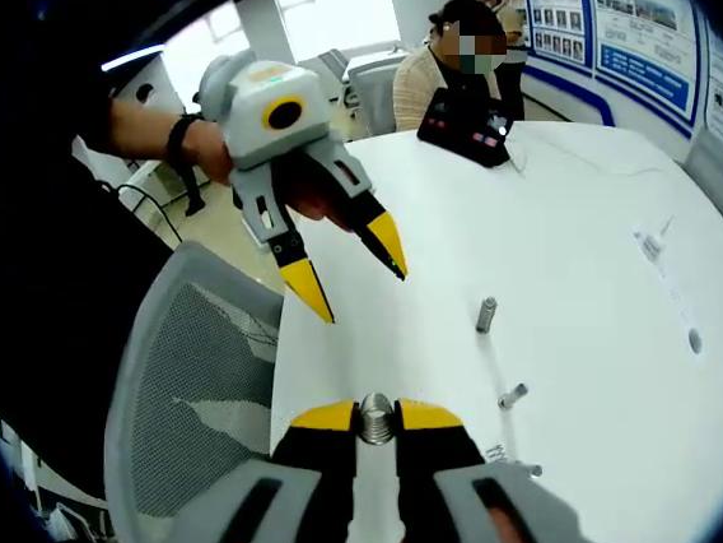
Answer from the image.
How far off is the spot at (498,312) from whoever took this picture (cm)? No need to be exact. Don't use digits.
Twenty-seven centimetres.
How far off is the spot at (521,209) from whoever took this picture (cm)? No need to be exact. Don't use digits.
Thirty-six centimetres.
How far off is the spot at (169,342) from whoever took this picture (cm)? No need to be exact. Don't use digits.
Twenty-four centimetres.
How far off is the spot at (281,93) from whoever took this picture (cm)? No need to be exact. Don't use digits.
Twelve centimetres.
How far off is the spot at (423,92) from whoever took this picture (cm)? No need to be exact. Don't use digits.
Sixty-six centimetres.
How far off is the spot at (579,241) from whoever took this picture (cm)? No need to be exact. Don't use digits.
Thirty centimetres.
Judging from the image, how far is the spot at (169,342) from the spot at (343,87) (cm)? No need to be exact. Don't use digits.
Two hundred seven centimetres.
